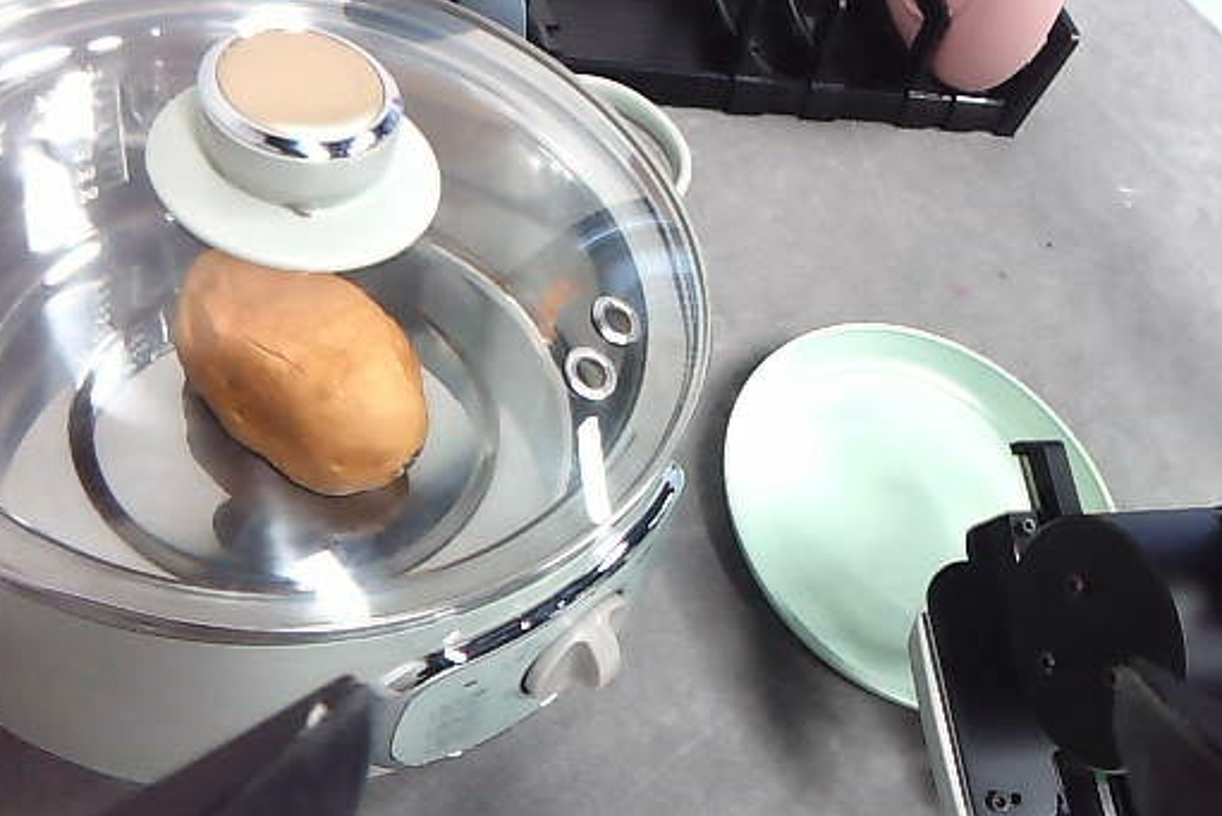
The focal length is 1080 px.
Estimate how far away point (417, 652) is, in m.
0.28
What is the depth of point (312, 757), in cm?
10.6
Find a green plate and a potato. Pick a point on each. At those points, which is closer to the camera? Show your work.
Green plate: pixel (869, 436), depth ≈ 53.7 cm
Potato: pixel (295, 360), depth ≈ 33.2 cm
Comparison: 33.2 < 53.7
Closer: potato
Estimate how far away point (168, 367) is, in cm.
38.0
